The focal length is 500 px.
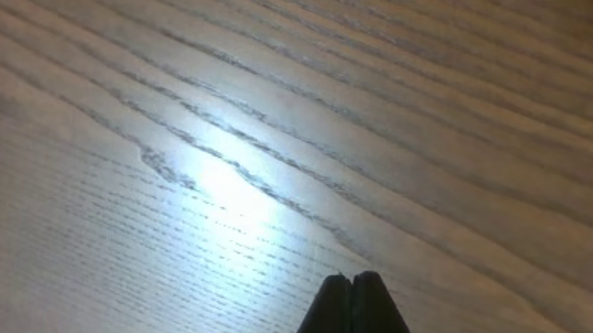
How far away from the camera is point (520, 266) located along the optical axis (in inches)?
7.68

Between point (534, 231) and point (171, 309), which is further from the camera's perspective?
point (171, 309)

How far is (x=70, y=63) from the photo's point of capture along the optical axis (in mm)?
215

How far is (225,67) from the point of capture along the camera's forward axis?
0.646ft

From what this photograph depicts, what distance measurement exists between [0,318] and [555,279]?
28.2 centimetres

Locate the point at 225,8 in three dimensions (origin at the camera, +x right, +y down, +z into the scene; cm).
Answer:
(-2.7, -6.0, 18.7)

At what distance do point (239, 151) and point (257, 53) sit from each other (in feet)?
0.139

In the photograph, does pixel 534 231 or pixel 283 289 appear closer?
pixel 534 231

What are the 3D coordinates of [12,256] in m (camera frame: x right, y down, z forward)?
(-0.142, 0.045, 0.267)

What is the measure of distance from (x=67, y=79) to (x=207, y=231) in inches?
3.50

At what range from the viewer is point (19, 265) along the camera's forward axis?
26.9 cm

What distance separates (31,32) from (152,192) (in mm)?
84

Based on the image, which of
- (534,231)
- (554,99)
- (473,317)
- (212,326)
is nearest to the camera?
(554,99)

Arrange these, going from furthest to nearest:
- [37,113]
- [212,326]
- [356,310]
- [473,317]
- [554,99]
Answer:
[212,326] → [37,113] → [473,317] → [554,99] → [356,310]

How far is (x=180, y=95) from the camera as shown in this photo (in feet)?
0.678

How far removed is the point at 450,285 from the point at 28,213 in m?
0.202

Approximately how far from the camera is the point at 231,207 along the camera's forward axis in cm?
22.1

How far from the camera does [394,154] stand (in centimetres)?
19.1

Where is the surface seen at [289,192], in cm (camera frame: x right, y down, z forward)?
(-0.2, 1.1, 21.0)

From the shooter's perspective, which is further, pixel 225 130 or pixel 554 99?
pixel 225 130

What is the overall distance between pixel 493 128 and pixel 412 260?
0.216ft

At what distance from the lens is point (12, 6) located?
8.36 inches

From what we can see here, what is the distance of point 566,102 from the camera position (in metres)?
0.166
